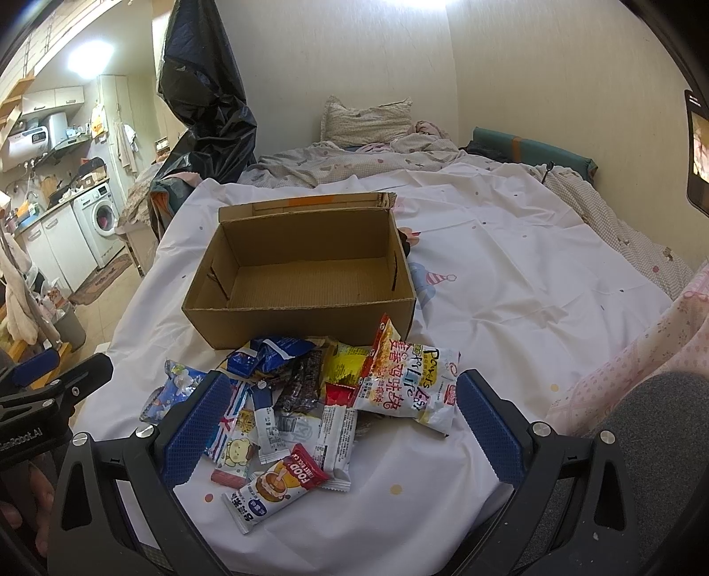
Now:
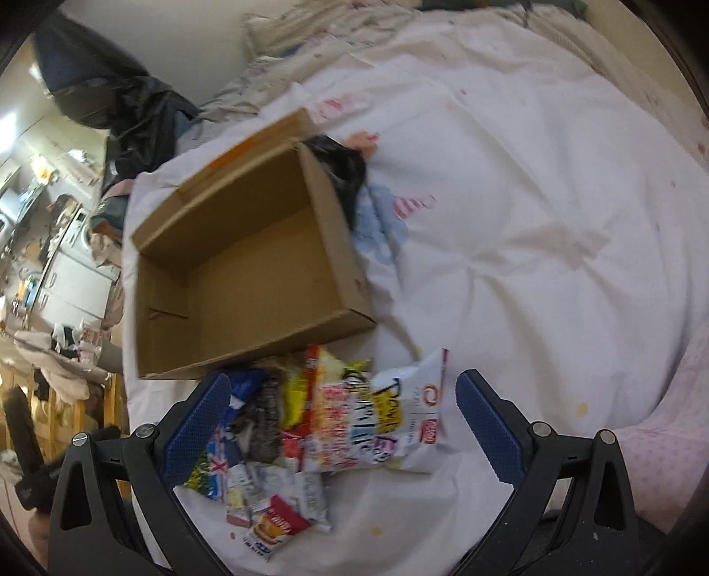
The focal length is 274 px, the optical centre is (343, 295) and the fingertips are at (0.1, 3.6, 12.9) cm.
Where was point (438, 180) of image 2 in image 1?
[459, 267]
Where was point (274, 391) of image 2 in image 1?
[320, 358]
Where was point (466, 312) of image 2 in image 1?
[471, 339]
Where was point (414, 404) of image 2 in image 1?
[445, 369]
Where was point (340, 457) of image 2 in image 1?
[390, 395]
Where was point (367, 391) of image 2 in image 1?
[420, 348]
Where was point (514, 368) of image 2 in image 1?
[502, 373]
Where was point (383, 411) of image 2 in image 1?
[427, 366]
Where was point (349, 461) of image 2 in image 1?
[396, 401]
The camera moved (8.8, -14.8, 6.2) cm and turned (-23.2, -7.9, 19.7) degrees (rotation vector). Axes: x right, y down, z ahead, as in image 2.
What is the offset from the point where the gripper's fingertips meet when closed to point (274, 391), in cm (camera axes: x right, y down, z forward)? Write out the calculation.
Same point in image 1: (320, 358)
Lens distortion: small
With the camera's turn undone = (320, 358) rotated by (23.2, 7.9, -19.7) degrees = (361, 245)
Shift in y = 245 - 391 = -146 px
Pixels from centre = 245 - 295 = -50 px
Depth = (focal length * move down - pixels from centre * move ahead) / shift = (274 * (-14.8) - (-50) * 6.2) / (-146) = (-4055.2 - (-310)) / (-146) = -3745.2 / (-146) = 25.7 cm
Right of the camera ~ -6.9 cm
Down from the camera ~ 9.6 cm
From the fingertips = (right, down, depth) - fingertips = (-6.9, 9.6, 25.7) - (0.1, 3.6, 12.9) = (-7.0, 6.0, 12.8) cm
Would the fingertips close on that exact spot? no
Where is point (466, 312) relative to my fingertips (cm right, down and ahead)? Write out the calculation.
Same point in image 1: (471, 339)
Lens distortion: small
With the camera's turn undone = (471, 339) rotated by (23.2, 7.9, -19.7) degrees = (517, 167)
Shift in y = 167 - 312 = -145 px
Pixels from centre = 167 - 295 = -128 px
Depth = (focal length * move down - pixels from centre * move ahead) / shift = (274 * (-14.8) - (-128) * 6.2) / (-145) = (-4055.2 - (-793.6)) / (-145) = -3261.6 / (-145) = 22.5 cm
Right of the camera ~ 11.0 cm
Down from the camera ~ 1.5 cm
From the fingertips = (right, down, depth) - fingertips = (11.0, 1.5, 22.5) - (0.1, 3.6, 12.9) = (10.9, -2.1, 9.6) cm
Would the fingertips close on that exact spot? no
